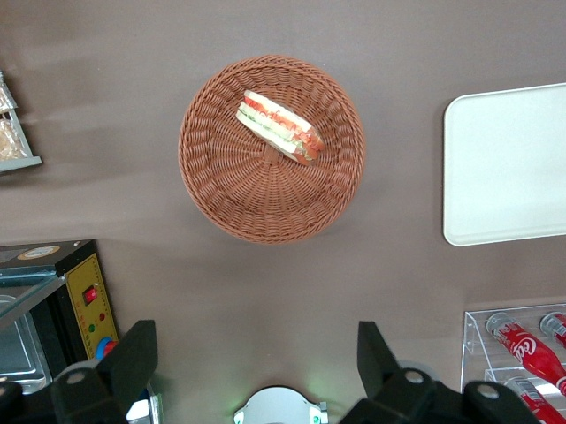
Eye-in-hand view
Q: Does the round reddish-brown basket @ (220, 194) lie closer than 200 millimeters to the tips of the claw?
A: No.
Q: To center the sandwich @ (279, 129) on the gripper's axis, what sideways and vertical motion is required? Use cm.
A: 0.6 centimeters to the right, 11.9 centimeters up.
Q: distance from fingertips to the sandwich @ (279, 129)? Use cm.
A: 35.2 centimeters.
